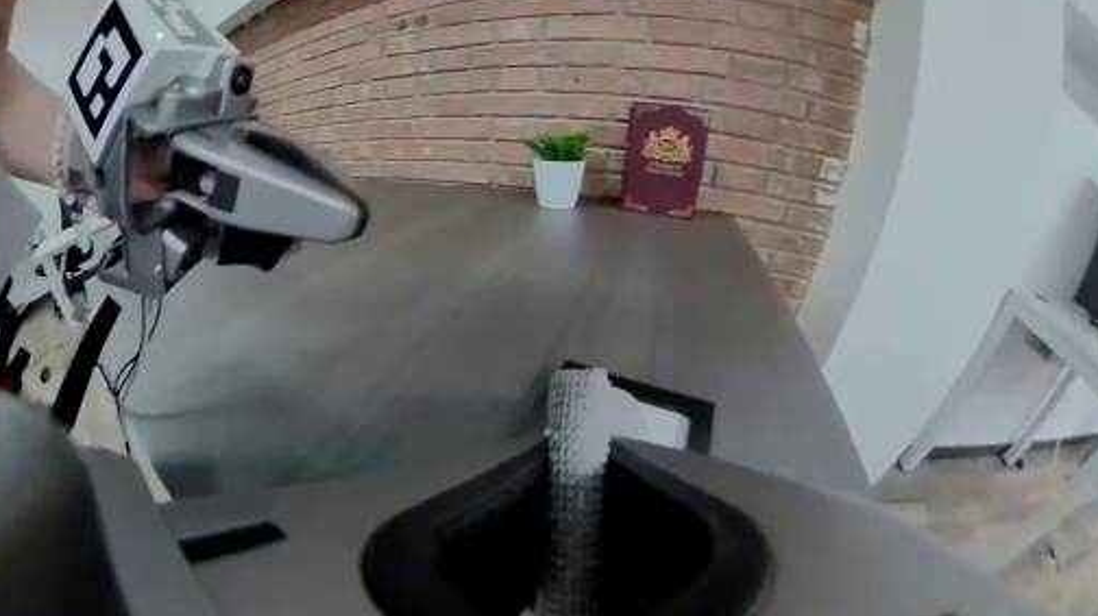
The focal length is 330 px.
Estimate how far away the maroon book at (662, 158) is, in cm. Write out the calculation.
Physical size ≈ 15.2 cm
Edge pixels: (626, 153), (702, 165)
Size in the image = √((702 - 626)² + (165 - 153)²) = 77 px
Distance = focal length × physical size / size in the image = 330 × 15.2 / 77 = 65.1 cm
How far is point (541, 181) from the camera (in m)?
0.655
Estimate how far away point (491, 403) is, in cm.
21.7
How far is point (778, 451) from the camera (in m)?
0.183
